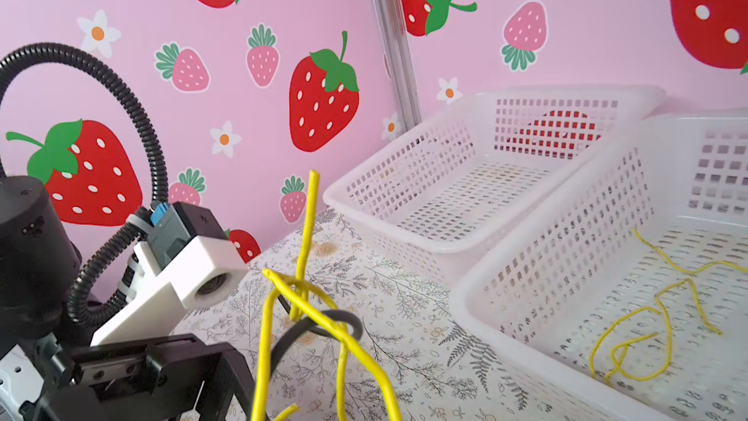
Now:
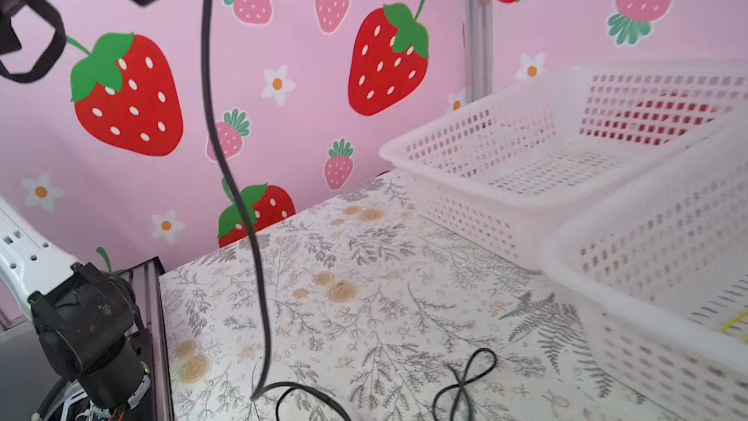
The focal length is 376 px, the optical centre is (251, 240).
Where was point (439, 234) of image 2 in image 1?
[386, 263]
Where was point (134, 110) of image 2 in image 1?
[93, 188]
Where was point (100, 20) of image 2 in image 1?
[49, 112]
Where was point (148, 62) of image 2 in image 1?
[100, 142]
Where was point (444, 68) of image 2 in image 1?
[374, 97]
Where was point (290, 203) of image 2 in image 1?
[254, 243]
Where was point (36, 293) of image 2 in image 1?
[25, 403]
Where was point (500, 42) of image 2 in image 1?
[418, 69]
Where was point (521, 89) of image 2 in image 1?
[440, 117]
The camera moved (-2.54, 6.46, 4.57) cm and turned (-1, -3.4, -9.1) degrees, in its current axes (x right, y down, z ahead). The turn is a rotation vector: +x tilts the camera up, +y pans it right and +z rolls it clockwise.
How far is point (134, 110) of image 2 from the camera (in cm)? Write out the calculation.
Same point in image 1: (93, 188)
Lens distortion: small, but non-square pixels can throw off triangulation
Depth by eye: about 61.9 cm
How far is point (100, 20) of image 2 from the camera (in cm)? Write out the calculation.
Same point in image 1: (49, 112)
Lens distortion: small, but non-square pixels can throw off triangulation
Depth by eye: about 56.3 cm
